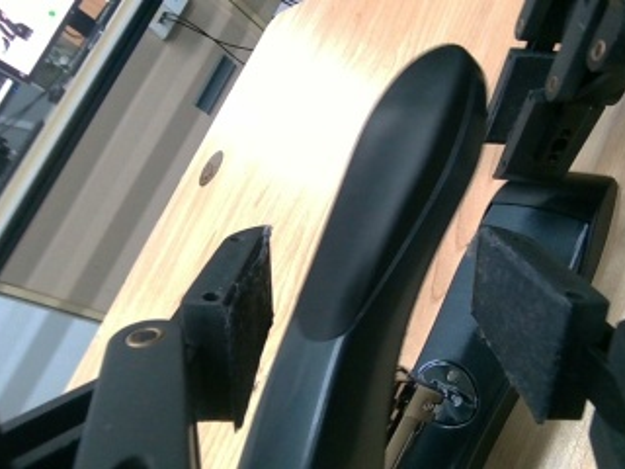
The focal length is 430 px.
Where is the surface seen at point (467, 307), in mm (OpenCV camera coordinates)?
(67, 31, 179)

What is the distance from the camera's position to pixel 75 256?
140.1 cm

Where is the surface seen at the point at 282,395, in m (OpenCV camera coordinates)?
(-0.008, 0.044, 0.117)

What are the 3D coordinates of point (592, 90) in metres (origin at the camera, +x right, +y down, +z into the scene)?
(0.088, -0.045, 0.128)

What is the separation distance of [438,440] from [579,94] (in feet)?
0.43

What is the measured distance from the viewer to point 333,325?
0.11m

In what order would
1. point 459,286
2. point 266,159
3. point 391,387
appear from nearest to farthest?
1. point 391,387
2. point 459,286
3. point 266,159

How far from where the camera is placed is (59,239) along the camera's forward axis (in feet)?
4.49

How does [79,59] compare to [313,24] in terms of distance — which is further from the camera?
[79,59]

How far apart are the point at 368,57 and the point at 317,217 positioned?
0.503ft

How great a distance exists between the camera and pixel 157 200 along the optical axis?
1.53 m

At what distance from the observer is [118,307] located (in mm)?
545

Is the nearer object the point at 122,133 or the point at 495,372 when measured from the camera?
the point at 495,372

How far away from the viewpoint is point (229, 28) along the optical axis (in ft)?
4.94

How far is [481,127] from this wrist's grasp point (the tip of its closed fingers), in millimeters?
49

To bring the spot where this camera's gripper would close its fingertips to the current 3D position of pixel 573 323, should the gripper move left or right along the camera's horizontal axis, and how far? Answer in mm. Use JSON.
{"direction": "right", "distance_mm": 27}

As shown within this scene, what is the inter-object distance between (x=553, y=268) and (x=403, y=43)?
0.30 metres

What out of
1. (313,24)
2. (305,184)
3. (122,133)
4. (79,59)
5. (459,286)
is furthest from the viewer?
(79,59)

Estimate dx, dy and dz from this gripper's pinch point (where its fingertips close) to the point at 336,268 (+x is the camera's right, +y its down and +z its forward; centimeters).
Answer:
(-0.8, 0.2, 0.6)

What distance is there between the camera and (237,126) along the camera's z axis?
1.719 feet

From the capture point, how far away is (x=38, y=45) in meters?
1.59

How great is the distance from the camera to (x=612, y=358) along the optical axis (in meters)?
0.06

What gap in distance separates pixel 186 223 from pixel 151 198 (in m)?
1.11

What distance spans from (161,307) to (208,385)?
40.5 centimetres

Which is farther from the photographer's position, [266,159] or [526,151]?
[266,159]

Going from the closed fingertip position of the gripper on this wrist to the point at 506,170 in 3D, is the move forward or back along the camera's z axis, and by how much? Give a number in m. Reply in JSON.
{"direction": "forward", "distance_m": 0.049}

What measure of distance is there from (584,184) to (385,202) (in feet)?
0.34
